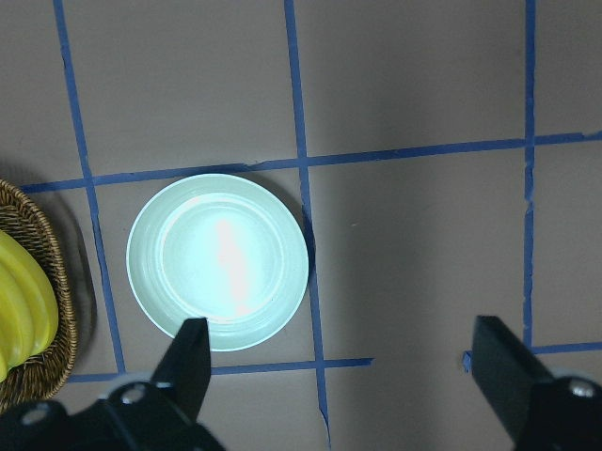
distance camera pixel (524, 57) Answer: Somewhere near 44.0 cm.
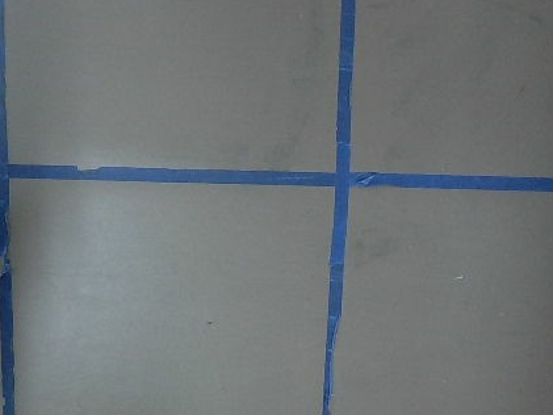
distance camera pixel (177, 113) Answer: Somewhere near 43.1 cm.
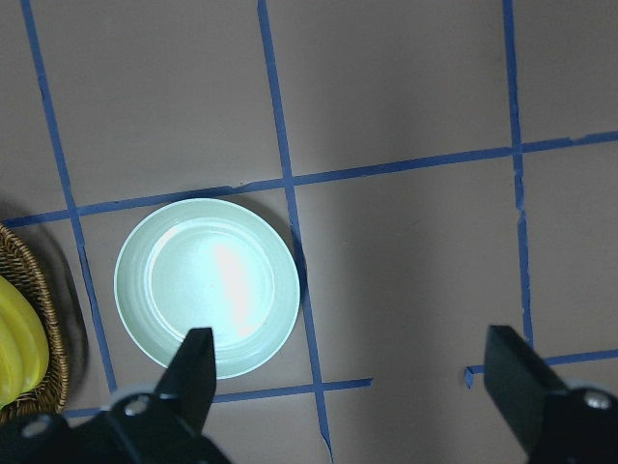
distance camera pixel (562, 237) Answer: Somewhere near 47.3 cm.
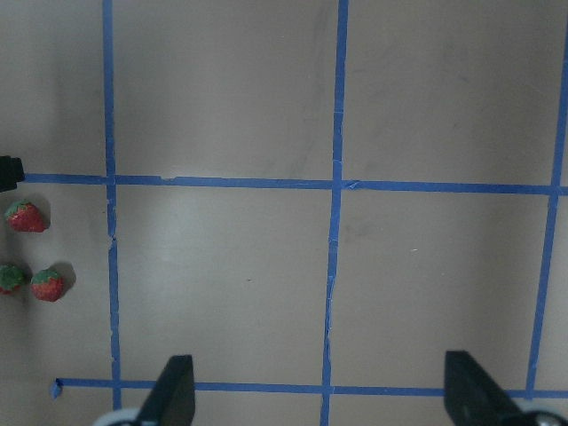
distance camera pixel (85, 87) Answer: Somewhere near 43.0 cm.
